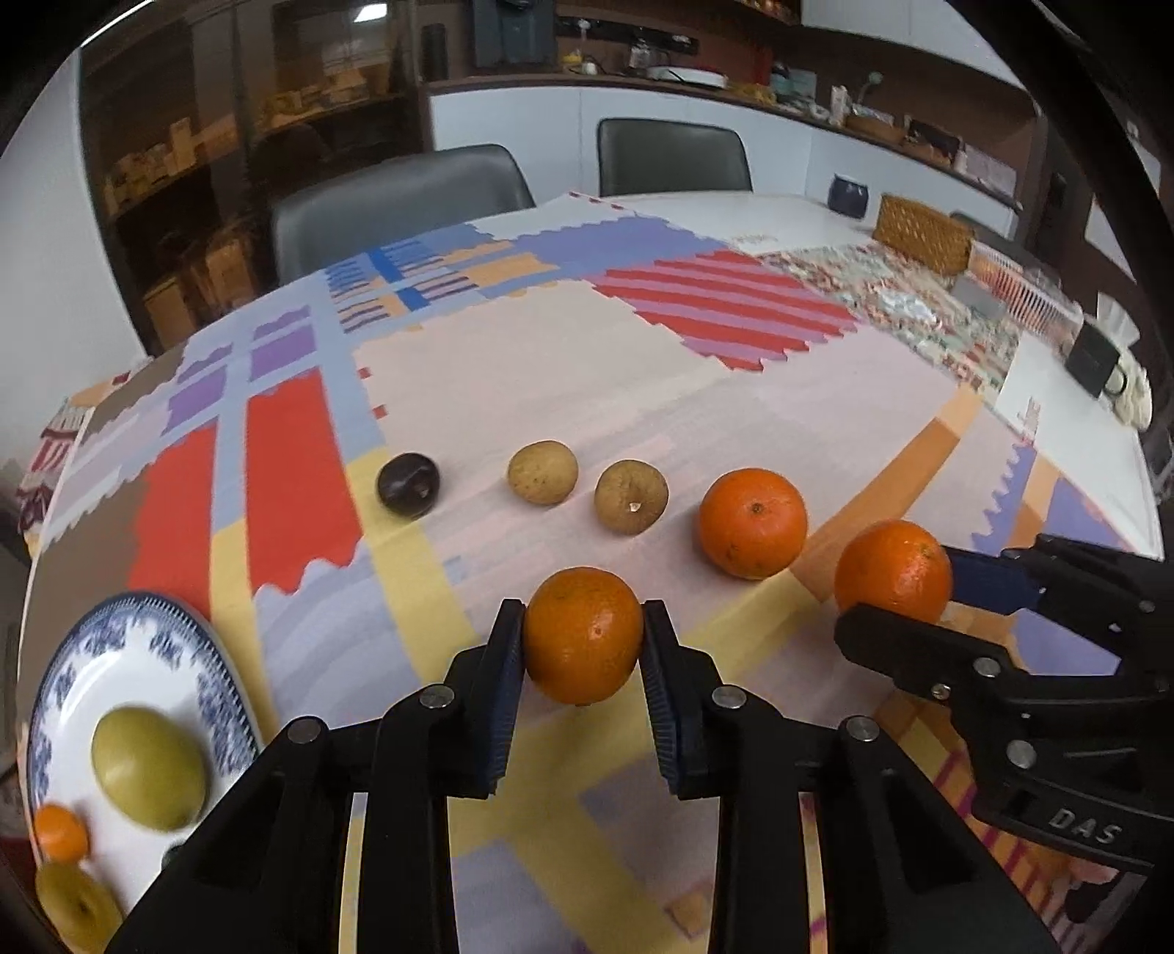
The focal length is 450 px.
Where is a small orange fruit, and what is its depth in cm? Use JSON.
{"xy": [585, 621], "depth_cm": 10.4}
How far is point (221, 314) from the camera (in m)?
0.835
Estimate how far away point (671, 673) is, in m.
0.089
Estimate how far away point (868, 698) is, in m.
0.128
